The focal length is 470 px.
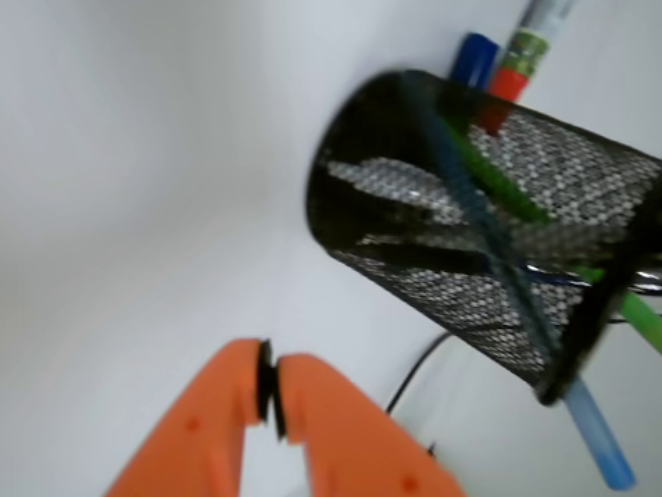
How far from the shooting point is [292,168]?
16.5 cm

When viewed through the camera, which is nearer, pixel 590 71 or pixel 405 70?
pixel 405 70

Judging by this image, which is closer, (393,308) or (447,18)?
(447,18)

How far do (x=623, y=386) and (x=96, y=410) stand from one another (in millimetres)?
718

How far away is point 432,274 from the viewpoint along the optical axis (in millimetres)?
166

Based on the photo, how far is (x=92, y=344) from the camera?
0.13m

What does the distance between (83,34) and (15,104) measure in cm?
1.9

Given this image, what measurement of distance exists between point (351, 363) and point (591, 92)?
0.40 m

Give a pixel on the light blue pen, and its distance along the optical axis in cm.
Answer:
(596, 439), 13.8 cm

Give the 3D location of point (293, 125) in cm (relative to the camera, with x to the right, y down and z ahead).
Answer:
(-1.2, -4.1, 15.5)

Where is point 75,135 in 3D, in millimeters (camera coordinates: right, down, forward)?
(-55, -25, 101)

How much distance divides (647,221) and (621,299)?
22mm

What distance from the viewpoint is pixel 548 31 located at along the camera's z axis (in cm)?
25.7

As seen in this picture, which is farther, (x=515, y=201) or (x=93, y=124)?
(x=515, y=201)

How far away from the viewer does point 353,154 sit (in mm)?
167

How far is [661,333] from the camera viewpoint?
140 mm

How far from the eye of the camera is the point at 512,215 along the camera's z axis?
15.9 cm

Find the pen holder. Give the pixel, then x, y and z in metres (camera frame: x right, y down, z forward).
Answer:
(489, 233), at (0.053, -0.005, 0.159)

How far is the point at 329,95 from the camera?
0.534ft
